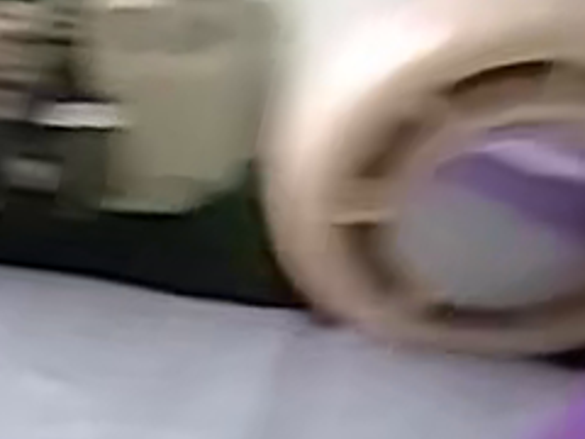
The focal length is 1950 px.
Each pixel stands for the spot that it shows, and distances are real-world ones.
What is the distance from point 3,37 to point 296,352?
5.2 centimetres

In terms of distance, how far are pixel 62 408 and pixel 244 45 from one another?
4.9 cm

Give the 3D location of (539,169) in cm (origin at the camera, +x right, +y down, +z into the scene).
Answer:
(3.1, -0.6, 24.6)

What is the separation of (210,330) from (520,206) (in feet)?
0.140

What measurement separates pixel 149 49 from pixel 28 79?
0.015m

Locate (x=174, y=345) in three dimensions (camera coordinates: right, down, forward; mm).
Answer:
(-15, 15, 239)

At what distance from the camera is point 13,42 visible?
0.235 metres

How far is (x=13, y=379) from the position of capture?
232mm

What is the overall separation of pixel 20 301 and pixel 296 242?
36 mm

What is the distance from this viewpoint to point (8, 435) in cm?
22.6

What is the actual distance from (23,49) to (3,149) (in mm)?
15

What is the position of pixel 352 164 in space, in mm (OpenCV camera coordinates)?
(7, -6, 227)

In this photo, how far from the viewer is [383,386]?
0.237 meters

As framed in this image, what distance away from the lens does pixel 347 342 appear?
24.2 centimetres

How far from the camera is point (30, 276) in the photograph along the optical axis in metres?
0.246

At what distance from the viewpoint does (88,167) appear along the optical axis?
0.806 feet

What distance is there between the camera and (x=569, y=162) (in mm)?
247

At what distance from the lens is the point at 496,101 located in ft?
0.729
